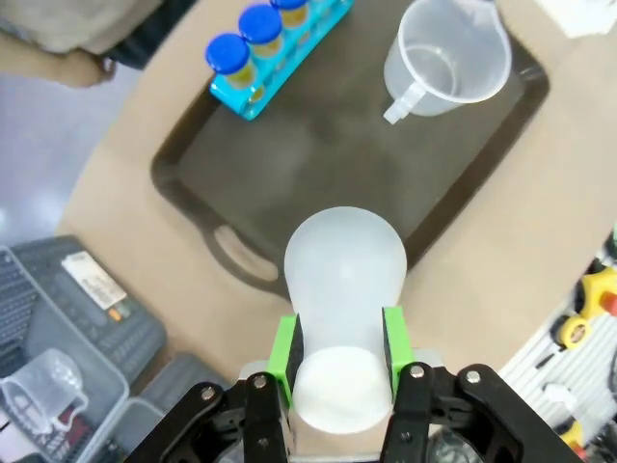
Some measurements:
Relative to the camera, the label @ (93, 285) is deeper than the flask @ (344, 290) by 20.1 cm.
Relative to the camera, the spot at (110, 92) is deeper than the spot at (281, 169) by 87.4 cm.
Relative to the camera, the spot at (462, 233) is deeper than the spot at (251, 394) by 27.6 cm.
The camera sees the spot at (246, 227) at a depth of 38.3 cm.
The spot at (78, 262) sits 36.9 cm from the camera.
